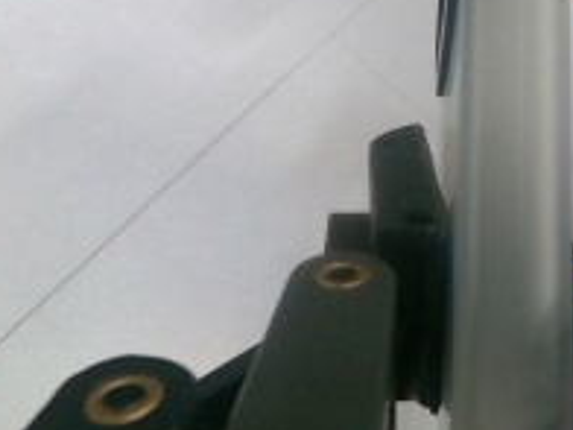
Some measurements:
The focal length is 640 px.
The camera sees point (45, 250) at a depth of 221mm.
The estimated depth of point (285, 16) from the camera is 325mm.
Of point (121, 21) and point (45, 255), the one with the larger depth is point (121, 21).
Seen from the camera, point (323, 95) lies at a depth of 306mm.
